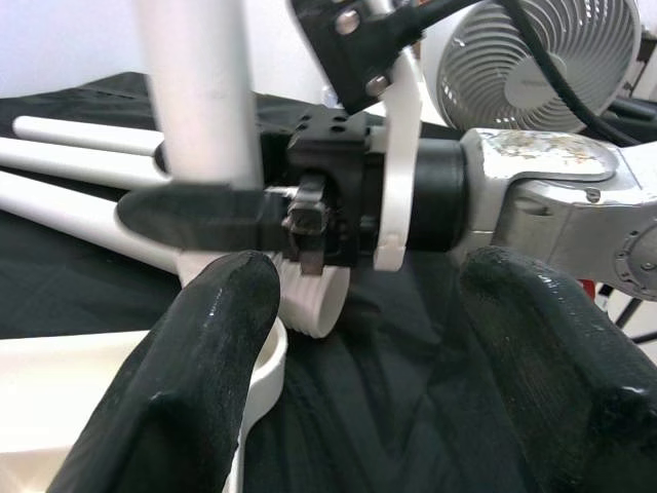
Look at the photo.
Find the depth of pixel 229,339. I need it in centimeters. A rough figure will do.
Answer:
7
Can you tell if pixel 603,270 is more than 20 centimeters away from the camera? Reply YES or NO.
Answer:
NO
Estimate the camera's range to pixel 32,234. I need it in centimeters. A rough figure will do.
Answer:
30
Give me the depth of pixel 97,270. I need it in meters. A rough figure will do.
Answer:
0.27
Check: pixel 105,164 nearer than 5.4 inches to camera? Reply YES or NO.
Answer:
NO
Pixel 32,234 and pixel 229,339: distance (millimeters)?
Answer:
304
